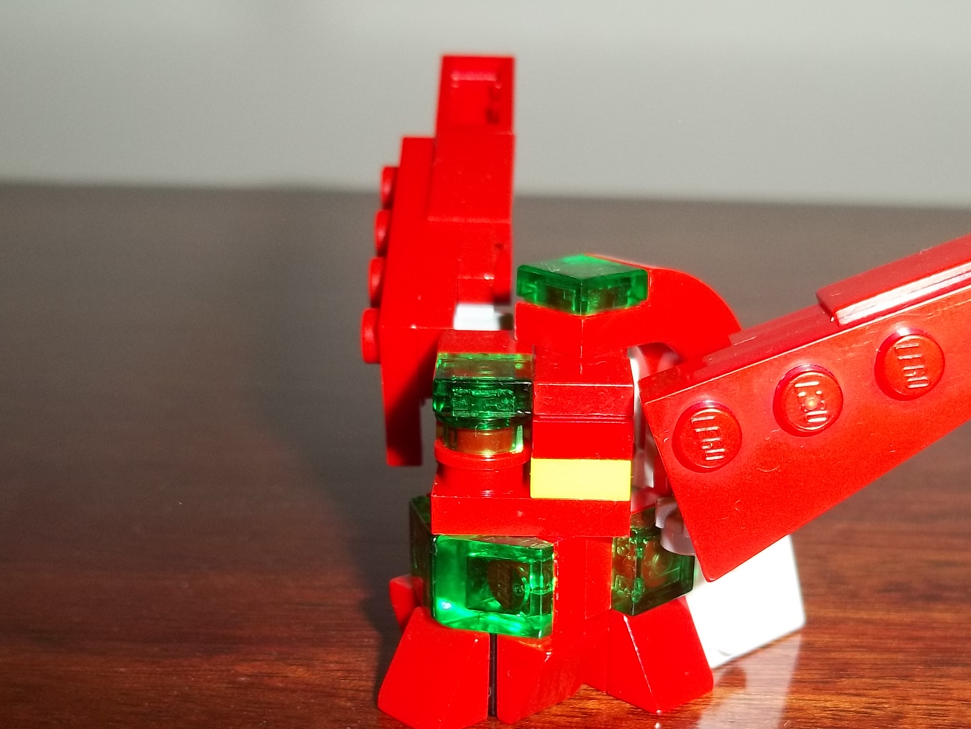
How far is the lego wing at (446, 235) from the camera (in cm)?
16.9
